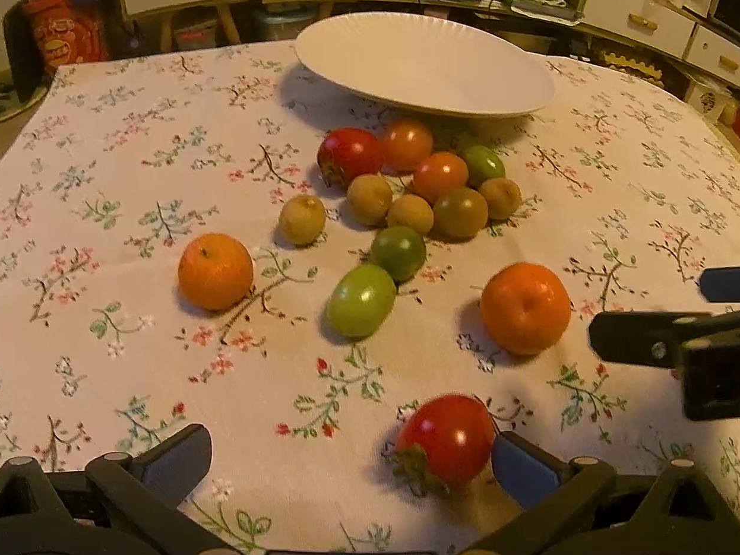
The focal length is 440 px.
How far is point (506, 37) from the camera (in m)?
1.03
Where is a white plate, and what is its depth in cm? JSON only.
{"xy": [423, 66], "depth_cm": 34.2}
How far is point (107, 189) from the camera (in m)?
0.25
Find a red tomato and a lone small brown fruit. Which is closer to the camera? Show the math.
Red tomato: at (446, 439), depth: about 14.4 cm
Lone small brown fruit: at (301, 218), depth: about 21.8 cm
Compare the depths: 14.4 < 21.8
Answer: red tomato
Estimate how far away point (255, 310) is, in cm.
21.0
